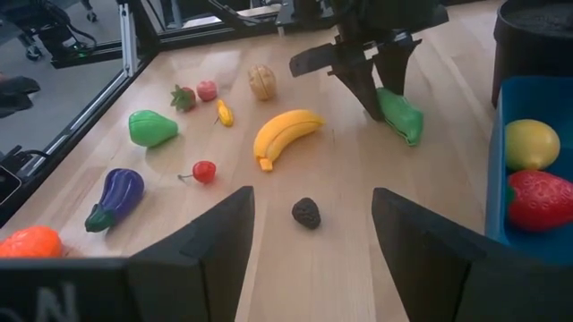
> For someone looking through this camera's viewfinder, is the red strawberry at [539, 200] on their right or left?
right
> Reading the photo as a north-up map, which of the red strawberry at [539, 200] or the yellow lemon at [532, 144] would you reach first when walking in from its southern edge?
the red strawberry
> With a dark bar growing down from the image's top, would the red strawberry at [539, 200] stay uncovered longer than the yellow lemon at [532, 144]?
yes
